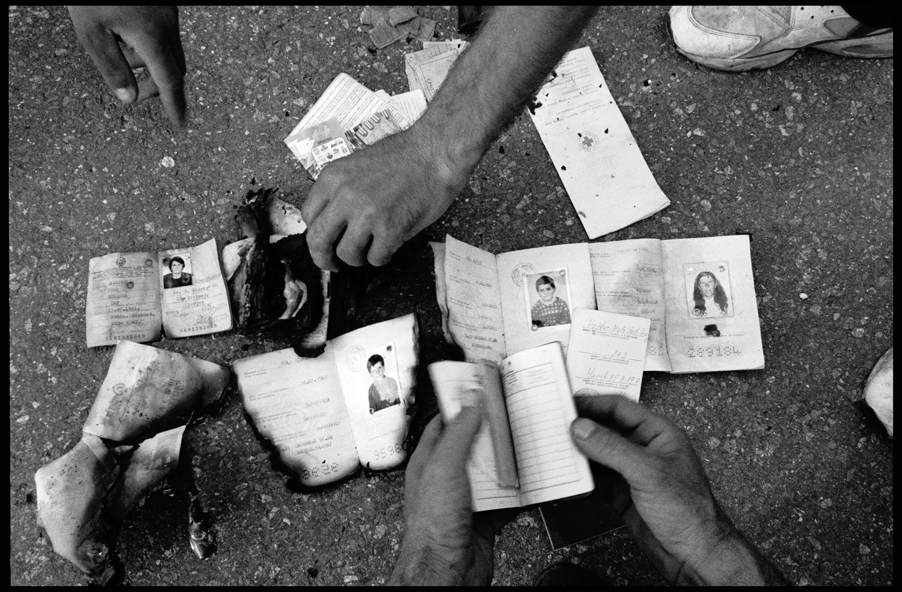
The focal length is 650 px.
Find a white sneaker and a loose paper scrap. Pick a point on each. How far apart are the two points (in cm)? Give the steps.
White sneaker: at (771, 33), depth ≈ 59.0 cm
Loose paper scrap: at (594, 148), depth ≈ 59.7 cm
Gap in the image plane ≈ 18.9 cm
Depth gap = 59.7 - 59.0 = 0.7 cm
Total distance = √(gap in the image plane² + depth gap²) = √(18.9² + 0.7²) = 18.9 cm
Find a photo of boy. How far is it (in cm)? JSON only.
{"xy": [547, 299], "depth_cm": 56.0}
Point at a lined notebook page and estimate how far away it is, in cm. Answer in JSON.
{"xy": [543, 426], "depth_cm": 49.3}
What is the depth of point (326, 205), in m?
0.45
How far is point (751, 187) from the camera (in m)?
0.59
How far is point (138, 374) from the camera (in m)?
0.54
